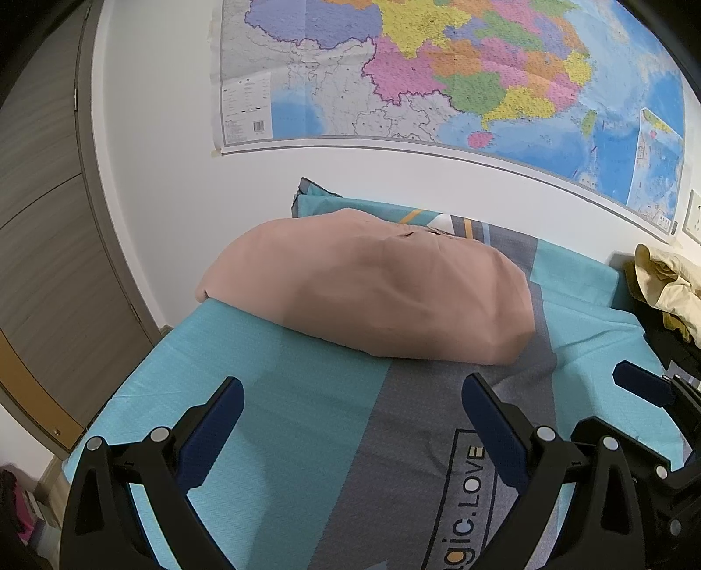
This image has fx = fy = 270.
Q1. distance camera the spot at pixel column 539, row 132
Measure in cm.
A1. 25.7

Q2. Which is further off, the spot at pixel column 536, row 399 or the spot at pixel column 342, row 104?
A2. spot at pixel column 342, row 104

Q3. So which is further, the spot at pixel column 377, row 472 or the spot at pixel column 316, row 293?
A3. spot at pixel column 316, row 293

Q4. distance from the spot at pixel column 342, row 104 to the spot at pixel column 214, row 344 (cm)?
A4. 39.5

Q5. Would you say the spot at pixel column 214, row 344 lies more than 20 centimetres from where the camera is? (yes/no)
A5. Yes

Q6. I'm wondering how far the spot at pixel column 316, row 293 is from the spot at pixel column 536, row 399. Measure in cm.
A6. 22.8

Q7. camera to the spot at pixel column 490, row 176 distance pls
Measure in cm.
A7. 33.5

